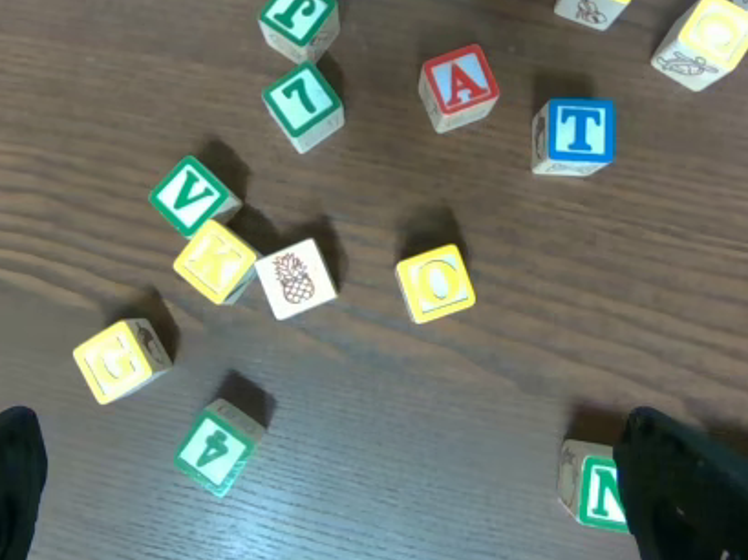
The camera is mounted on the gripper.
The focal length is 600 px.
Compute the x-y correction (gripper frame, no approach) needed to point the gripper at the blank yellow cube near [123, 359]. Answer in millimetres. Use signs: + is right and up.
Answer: -95, -105
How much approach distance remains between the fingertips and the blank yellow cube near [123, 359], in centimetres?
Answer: 15.5
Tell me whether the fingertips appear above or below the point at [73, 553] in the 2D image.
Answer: Above.
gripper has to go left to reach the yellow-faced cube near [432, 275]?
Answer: No.
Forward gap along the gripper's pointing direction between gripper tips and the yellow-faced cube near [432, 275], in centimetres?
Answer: 16.8
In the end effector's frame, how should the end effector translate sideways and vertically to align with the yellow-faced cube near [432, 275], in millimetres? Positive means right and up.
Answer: 50, -66
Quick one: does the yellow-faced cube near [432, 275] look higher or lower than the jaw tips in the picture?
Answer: Higher.
